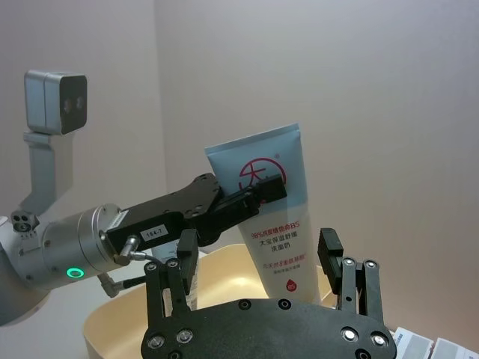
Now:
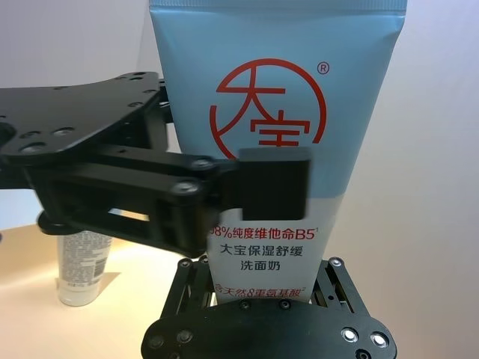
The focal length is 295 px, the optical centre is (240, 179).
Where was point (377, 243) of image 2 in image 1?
[398, 219]
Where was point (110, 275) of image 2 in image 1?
hidden
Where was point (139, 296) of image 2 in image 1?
hidden
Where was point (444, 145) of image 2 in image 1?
[412, 131]
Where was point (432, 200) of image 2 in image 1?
[422, 172]
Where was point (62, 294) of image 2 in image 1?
hidden
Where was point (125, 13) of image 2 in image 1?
[147, 118]
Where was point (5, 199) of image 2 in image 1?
[96, 287]
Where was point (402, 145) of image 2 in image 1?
[384, 142]
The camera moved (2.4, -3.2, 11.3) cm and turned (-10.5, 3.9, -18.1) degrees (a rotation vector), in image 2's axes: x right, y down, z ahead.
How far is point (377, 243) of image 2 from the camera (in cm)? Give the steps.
Same point in image 1: (398, 219)
Lens distortion: small
Without the rotation = (398, 219) rotated by (10.5, -3.9, 18.1) degrees = (360, 207)
Disparity in y = 207 − 243 = -36 px
Pixels from centre = 207 − 179 = 28 px
Depth = (focal length × move down − pixels from centre × move ahead) ÷ disparity = (295 × (-3.2) − 28 × 11.3) ÷ (-36) = (-944 − 316.4) ÷ (-36) = -1260.4 ÷ (-36) = 35.0 cm
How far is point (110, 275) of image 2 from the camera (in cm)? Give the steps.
Same point in image 1: hidden, so can't triangulate
Depth by eye ≈ 42.7 cm
